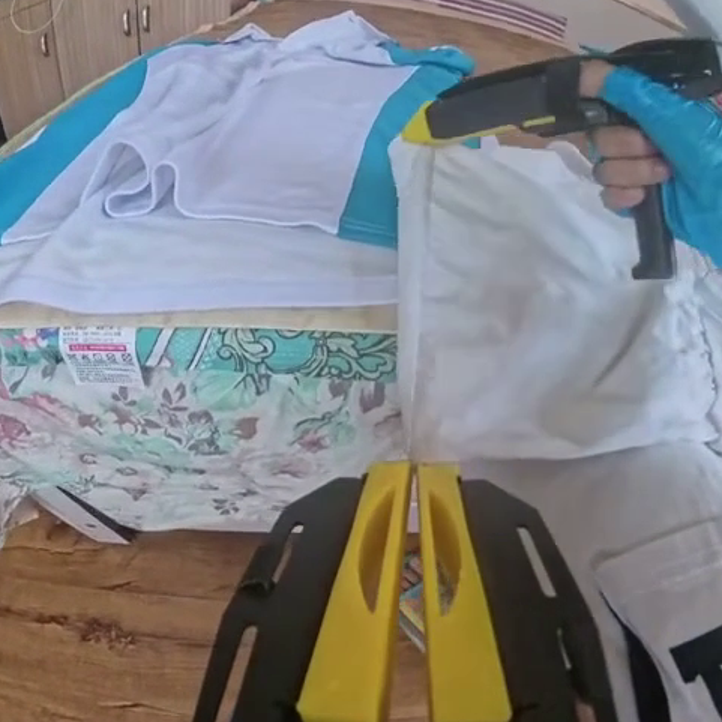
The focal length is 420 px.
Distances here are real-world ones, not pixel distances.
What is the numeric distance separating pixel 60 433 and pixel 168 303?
0.153 m

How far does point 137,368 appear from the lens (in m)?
0.240

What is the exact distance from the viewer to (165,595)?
1.933 feet

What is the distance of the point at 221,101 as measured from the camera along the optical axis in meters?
0.352

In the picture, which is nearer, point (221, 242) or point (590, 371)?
point (590, 371)

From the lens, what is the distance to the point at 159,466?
31.5cm

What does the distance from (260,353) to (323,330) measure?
37 millimetres

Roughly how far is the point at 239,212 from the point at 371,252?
89 millimetres

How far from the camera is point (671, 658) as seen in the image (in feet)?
0.346

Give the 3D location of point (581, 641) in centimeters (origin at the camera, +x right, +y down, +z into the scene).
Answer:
(3.9, 4.8, 5.6)

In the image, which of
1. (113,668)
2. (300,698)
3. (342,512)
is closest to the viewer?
(300,698)

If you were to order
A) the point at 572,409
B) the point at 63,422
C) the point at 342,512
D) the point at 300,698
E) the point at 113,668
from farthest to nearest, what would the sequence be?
the point at 113,668 → the point at 63,422 → the point at 572,409 → the point at 342,512 → the point at 300,698

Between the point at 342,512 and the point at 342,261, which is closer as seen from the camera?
the point at 342,512

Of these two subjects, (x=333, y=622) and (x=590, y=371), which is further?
(x=590, y=371)

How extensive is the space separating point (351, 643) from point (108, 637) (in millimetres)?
739

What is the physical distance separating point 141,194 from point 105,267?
5.8 centimetres

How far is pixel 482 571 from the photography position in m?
0.075

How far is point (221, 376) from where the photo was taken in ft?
0.794

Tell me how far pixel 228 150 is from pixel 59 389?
0.740 feet

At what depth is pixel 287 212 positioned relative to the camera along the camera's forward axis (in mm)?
269

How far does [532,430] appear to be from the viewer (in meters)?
0.201

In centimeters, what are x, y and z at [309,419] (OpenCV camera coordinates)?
(-3.3, 3.7, 27.0)

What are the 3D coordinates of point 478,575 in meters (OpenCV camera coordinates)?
(0.023, 0.042, 0.074)
